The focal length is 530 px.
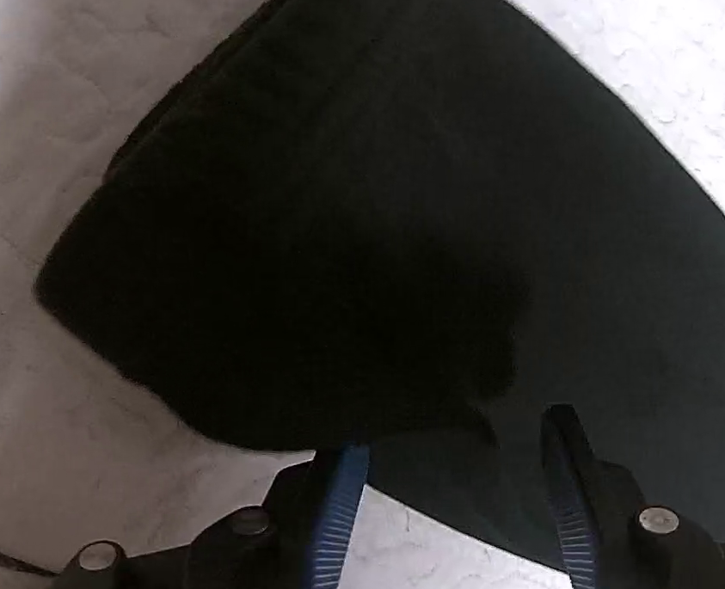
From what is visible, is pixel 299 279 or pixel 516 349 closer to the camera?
pixel 299 279

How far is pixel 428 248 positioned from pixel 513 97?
2.08 inches

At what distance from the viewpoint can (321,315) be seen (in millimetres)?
127

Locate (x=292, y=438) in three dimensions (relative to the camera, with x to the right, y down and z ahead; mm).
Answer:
(-18, 36, 131)

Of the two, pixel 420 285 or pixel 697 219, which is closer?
pixel 420 285

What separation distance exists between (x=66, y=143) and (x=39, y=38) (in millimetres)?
29

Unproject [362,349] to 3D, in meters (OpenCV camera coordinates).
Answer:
(0.000, 0.014, 0.133)

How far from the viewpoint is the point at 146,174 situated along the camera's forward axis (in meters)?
0.11

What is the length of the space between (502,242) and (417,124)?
0.04 meters

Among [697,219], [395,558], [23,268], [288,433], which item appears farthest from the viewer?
[697,219]

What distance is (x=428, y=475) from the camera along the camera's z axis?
14.9cm

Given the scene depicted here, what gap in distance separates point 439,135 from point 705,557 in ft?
0.38

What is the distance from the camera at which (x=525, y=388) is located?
0.509 feet

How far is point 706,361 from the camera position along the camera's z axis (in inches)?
7.40

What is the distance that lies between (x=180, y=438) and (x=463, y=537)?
0.10 metres

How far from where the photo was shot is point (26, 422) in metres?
0.11

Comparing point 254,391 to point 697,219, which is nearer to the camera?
point 254,391

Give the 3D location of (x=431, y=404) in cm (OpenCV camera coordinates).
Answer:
(1.8, 3.0, 14.4)

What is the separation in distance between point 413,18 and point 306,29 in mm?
30

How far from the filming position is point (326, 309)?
0.416 feet

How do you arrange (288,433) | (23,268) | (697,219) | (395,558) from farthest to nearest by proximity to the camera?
(697,219), (395,558), (288,433), (23,268)

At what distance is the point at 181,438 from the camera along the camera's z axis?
0.13 meters

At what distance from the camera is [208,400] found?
0.396 ft
